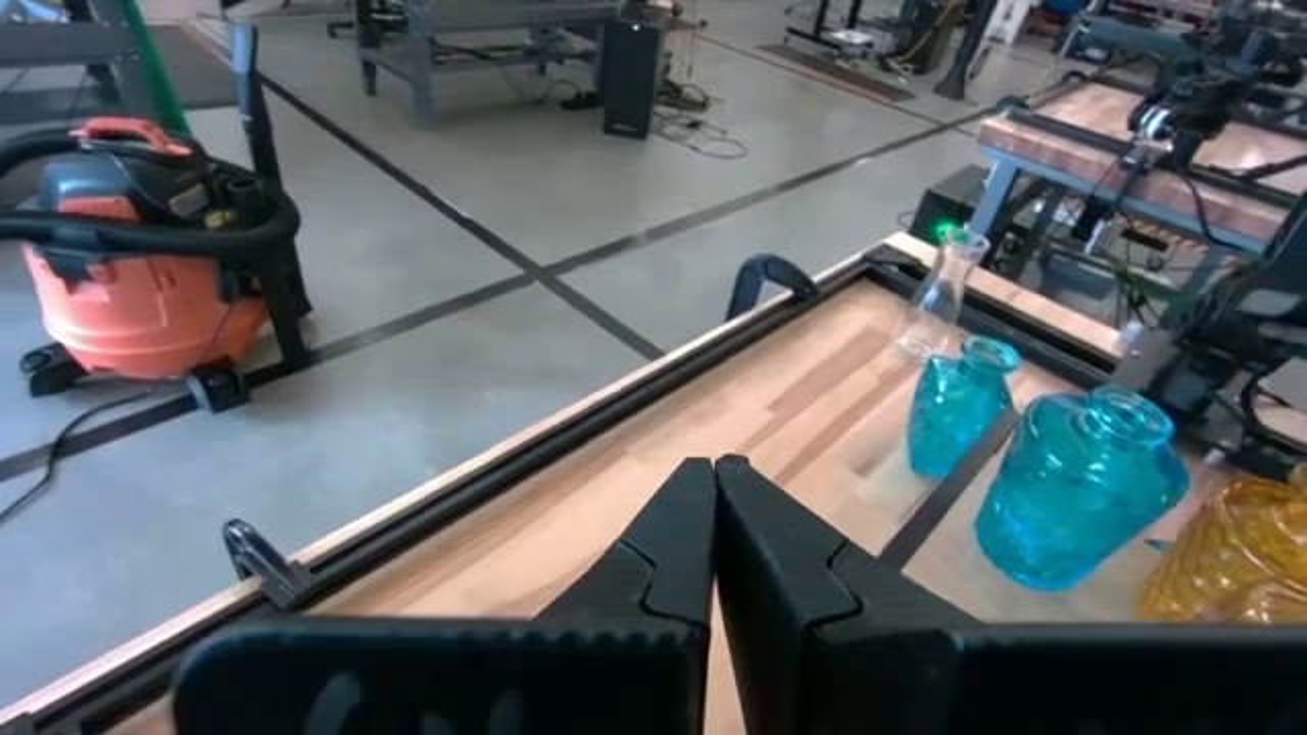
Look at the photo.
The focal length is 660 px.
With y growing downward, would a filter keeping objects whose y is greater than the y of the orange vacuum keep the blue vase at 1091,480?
yes
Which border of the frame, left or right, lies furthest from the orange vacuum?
right
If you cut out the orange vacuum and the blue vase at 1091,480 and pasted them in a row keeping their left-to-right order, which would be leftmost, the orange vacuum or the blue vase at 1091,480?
the orange vacuum
